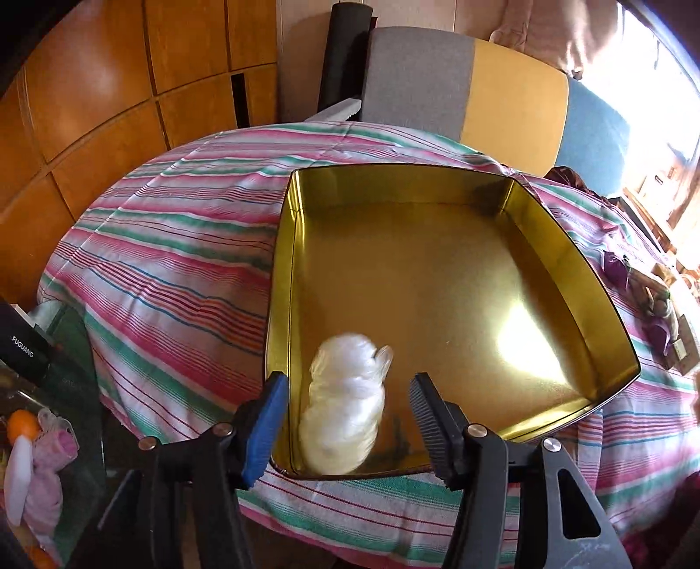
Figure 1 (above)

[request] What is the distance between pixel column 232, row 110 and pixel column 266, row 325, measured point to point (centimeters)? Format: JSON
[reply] {"result_cm": 110.2}
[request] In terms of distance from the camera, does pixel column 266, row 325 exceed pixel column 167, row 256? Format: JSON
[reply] {"result": false}
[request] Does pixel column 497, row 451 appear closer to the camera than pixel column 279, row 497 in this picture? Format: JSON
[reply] {"result": true}
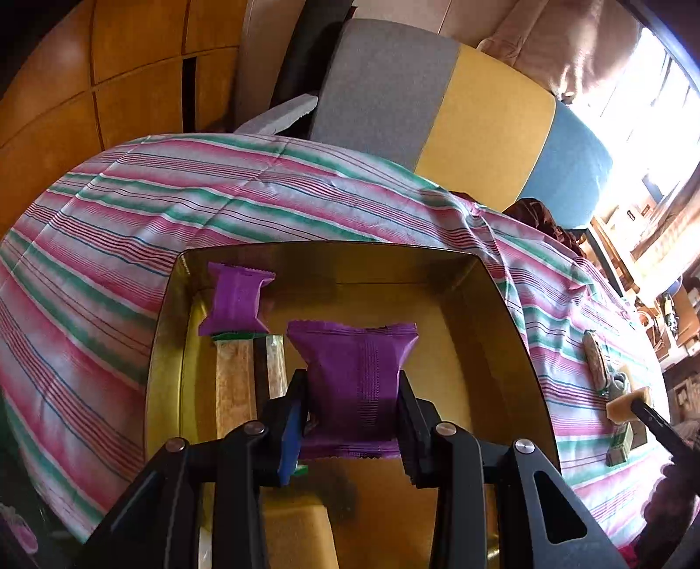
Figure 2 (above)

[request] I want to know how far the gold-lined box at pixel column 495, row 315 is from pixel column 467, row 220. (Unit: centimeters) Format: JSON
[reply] {"result_cm": 21.1}
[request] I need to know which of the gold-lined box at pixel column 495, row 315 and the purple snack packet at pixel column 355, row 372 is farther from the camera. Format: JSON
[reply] {"result": "gold-lined box"}
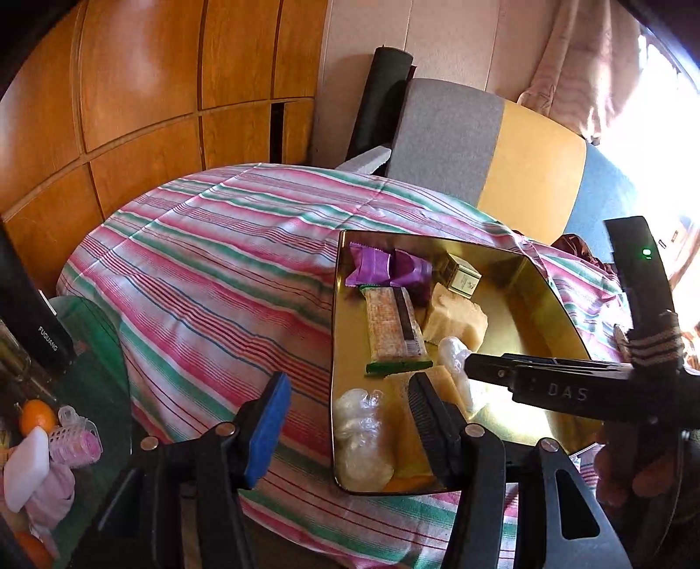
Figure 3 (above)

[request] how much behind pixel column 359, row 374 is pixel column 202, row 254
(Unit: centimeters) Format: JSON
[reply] {"result_cm": 9.6}
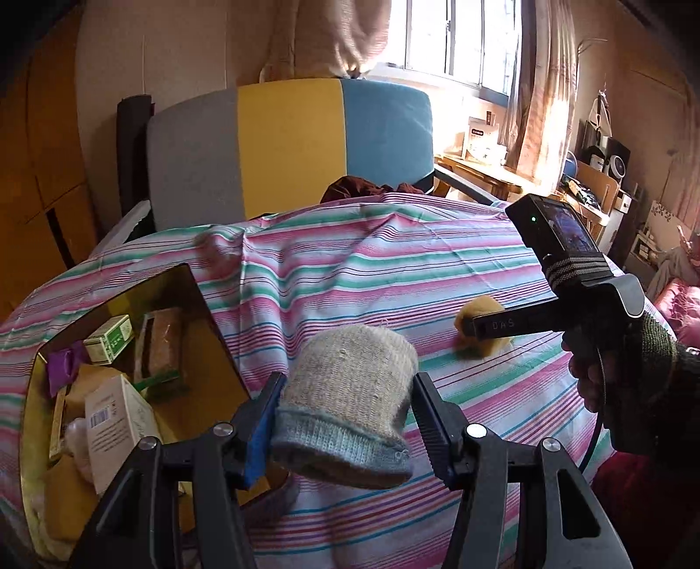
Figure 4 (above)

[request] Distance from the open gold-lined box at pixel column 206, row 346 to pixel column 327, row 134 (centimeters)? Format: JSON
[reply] {"result_cm": 85.1}
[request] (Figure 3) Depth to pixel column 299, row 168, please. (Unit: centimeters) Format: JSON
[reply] {"result_cm": 56.9}
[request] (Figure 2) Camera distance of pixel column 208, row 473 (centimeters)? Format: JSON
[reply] {"result_cm": 6.0}
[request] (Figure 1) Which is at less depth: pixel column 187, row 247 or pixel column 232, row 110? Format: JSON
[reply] {"result": "pixel column 187, row 247"}
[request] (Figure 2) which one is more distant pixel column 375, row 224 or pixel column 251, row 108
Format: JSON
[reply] {"result": "pixel column 251, row 108"}
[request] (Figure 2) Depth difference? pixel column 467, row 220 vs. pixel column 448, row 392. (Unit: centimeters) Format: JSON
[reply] {"result_cm": 15.8}
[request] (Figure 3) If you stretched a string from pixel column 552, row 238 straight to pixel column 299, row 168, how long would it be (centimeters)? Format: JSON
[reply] {"result_cm": 95.5}
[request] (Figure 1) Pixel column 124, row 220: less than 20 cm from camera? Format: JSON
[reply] {"result": false}
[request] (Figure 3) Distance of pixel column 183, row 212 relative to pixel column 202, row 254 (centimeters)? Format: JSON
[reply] {"result_cm": 17.6}
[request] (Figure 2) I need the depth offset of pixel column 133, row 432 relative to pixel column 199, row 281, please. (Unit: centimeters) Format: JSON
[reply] {"result_cm": -6.5}
